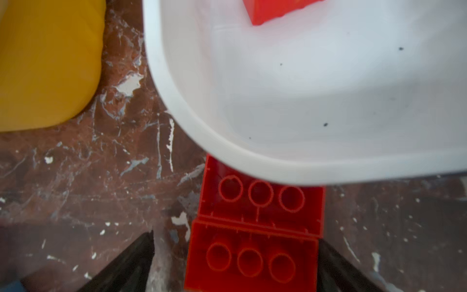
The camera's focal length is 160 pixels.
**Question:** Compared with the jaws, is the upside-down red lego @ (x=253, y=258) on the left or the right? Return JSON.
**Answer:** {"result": "right"}

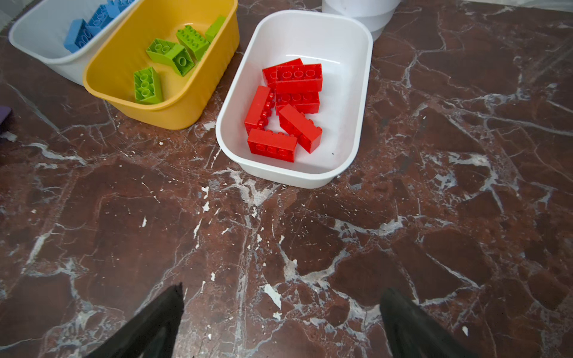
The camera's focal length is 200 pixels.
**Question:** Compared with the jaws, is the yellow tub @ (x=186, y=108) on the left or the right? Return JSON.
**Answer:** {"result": "left"}

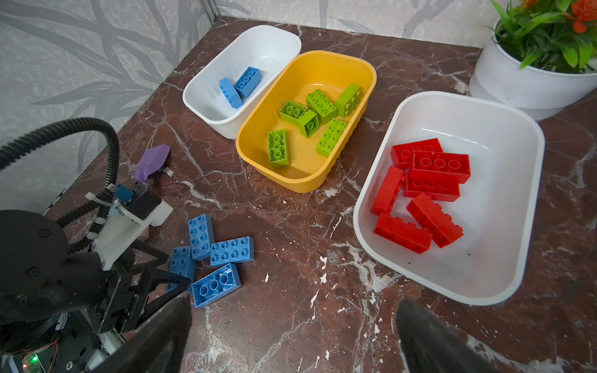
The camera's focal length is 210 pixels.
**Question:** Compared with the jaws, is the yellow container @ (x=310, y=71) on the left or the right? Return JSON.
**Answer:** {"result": "right"}

